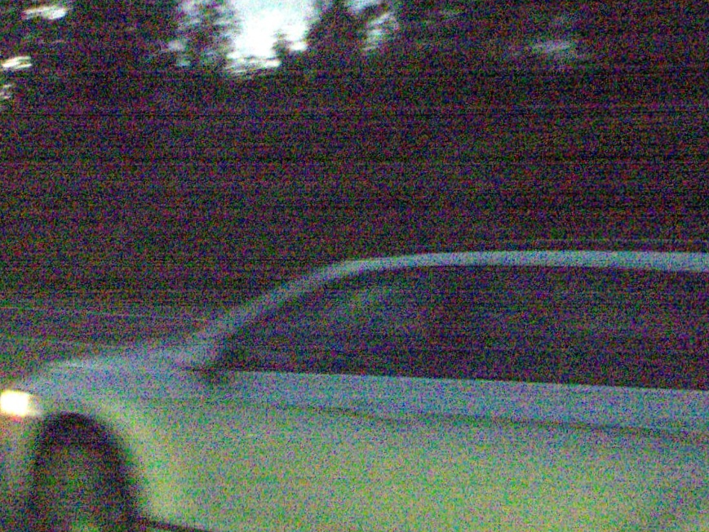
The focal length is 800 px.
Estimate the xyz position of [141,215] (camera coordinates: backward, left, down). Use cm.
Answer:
(-2638, 721, -164)

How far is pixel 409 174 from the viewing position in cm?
2288

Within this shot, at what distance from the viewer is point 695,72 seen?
24.5 metres

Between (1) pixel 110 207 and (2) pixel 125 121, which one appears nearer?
(1) pixel 110 207

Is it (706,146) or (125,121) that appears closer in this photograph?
(706,146)

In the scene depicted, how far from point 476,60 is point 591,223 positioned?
13.2 meters

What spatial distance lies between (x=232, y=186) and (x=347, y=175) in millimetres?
4233

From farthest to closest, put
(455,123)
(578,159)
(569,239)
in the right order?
(455,123) > (578,159) > (569,239)

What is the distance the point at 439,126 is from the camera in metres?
32.4

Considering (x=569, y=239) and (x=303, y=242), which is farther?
(x=303, y=242)

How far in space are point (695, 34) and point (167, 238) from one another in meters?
16.5

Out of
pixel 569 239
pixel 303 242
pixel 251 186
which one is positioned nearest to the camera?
pixel 569 239

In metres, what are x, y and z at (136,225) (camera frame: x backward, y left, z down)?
(-25.81, 7.22, -1.28)

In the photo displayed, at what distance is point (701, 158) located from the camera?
1949cm

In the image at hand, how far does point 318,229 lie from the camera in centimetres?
2292

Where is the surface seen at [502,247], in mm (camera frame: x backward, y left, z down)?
(-19700, -3425, -442)

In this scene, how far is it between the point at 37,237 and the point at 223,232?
7610mm

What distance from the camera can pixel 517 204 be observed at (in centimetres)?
2081

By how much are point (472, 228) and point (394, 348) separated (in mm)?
14650

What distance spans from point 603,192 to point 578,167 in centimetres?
151

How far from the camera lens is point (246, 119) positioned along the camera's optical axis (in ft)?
118

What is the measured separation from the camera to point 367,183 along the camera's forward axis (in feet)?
78.4

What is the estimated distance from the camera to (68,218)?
2749 centimetres
